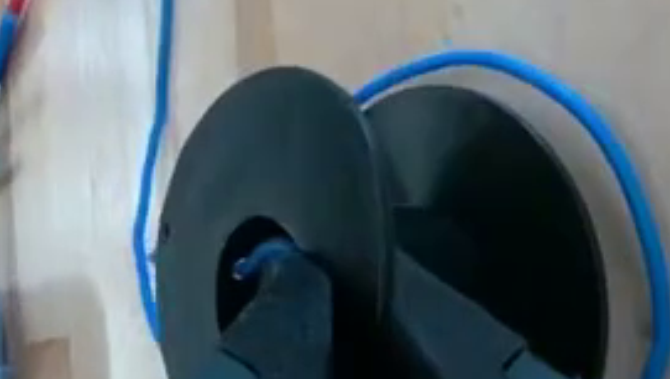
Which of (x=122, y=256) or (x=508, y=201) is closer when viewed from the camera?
(x=508, y=201)

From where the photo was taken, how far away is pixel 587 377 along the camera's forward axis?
0.122m

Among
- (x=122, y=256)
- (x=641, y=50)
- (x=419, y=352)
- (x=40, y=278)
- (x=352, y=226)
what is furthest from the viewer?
(x=40, y=278)

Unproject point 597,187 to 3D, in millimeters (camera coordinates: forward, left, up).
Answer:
(127, -40, 0)

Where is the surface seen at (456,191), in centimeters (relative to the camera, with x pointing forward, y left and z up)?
(13.7, -2.0, 0.0)

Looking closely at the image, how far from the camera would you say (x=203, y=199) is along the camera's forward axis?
12.9 cm

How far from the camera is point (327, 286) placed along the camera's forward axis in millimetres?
93

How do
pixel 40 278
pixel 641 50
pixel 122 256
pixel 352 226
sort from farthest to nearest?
pixel 40 278, pixel 122 256, pixel 641 50, pixel 352 226

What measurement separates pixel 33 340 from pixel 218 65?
0.102 meters

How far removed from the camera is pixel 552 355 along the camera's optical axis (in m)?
0.125

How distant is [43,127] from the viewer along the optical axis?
0.235 meters

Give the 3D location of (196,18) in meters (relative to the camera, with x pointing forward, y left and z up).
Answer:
(0.193, 0.034, 0.042)

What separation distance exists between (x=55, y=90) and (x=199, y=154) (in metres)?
0.120

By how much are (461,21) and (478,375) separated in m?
0.087

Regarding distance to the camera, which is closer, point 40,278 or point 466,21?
point 466,21

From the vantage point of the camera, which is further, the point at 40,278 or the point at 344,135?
the point at 40,278

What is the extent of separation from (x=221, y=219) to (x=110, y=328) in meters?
0.093

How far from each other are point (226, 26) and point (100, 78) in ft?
0.170

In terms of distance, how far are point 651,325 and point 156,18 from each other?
0.458 ft

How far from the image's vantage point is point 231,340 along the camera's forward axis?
0.077 m

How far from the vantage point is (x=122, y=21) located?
0.700 ft

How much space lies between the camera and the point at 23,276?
23.4 centimetres

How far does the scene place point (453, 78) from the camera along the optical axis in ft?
0.477
